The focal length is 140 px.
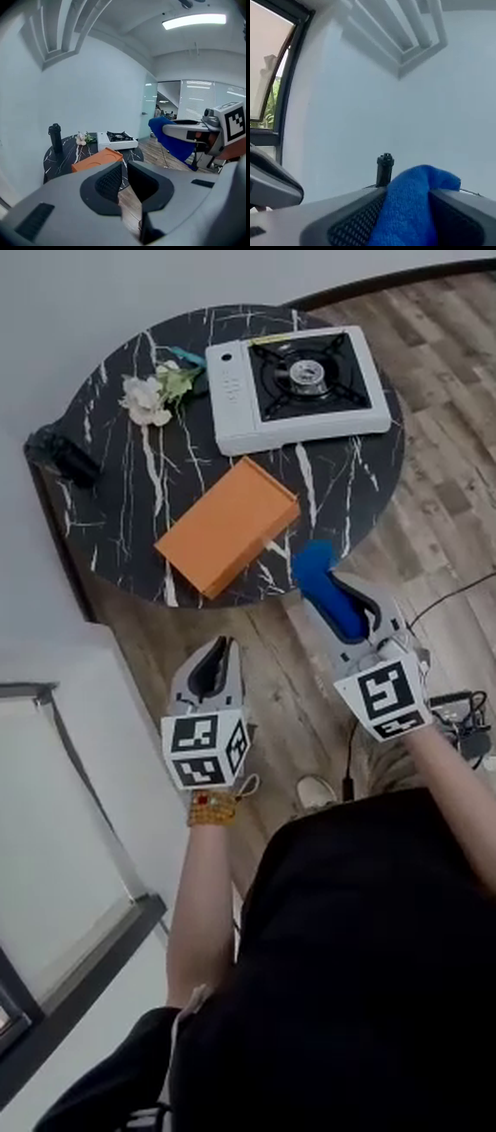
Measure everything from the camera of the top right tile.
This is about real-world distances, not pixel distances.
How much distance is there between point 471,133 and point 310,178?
1.280 metres

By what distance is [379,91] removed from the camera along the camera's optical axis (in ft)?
4.401

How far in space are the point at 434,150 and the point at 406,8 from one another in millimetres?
1314

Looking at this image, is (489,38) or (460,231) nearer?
(460,231)

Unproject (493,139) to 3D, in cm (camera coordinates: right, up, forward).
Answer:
(102.9, -15.4, 96.2)

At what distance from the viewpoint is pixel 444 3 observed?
139.3cm

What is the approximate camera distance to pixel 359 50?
1.084m

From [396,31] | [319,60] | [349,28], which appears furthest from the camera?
[396,31]

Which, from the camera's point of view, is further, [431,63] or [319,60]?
[431,63]

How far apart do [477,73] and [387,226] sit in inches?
59.27

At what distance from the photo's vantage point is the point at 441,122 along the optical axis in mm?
1262

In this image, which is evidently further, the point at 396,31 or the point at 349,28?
the point at 396,31

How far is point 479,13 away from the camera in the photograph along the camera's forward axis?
1.107 metres

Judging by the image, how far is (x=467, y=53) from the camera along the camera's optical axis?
1.161m

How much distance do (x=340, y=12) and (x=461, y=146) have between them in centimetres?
139.9

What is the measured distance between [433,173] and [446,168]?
1301 millimetres

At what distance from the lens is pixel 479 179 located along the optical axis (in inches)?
39.43

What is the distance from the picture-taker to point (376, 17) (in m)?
1.166

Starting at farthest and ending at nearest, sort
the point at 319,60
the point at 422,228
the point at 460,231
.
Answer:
the point at 319,60 → the point at 422,228 → the point at 460,231

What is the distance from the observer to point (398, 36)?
1446 millimetres

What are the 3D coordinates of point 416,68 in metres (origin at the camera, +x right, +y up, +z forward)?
(0.466, 0.619, 1.490)

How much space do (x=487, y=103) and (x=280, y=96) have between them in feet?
5.287

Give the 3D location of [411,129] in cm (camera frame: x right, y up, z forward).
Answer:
(39.3, -6.5, 143.7)
